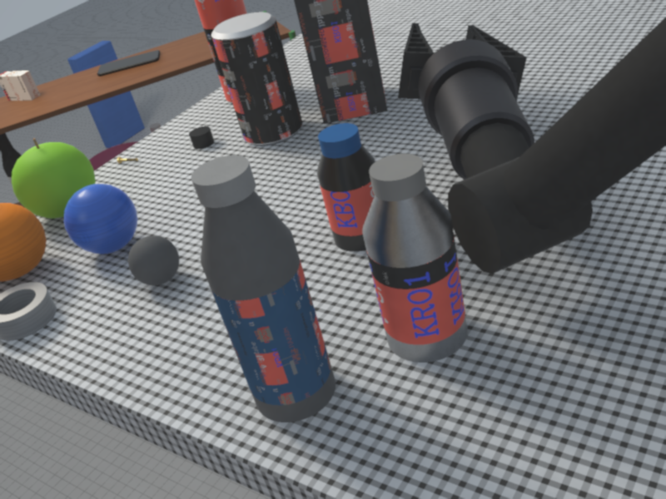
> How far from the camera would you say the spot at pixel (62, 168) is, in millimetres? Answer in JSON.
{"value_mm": 677}
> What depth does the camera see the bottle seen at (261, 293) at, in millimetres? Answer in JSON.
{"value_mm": 373}
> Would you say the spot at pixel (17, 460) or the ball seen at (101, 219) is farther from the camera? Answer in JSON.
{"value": "spot at pixel (17, 460)"}
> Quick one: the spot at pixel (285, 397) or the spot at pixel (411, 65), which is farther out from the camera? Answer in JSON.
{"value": "spot at pixel (411, 65)"}
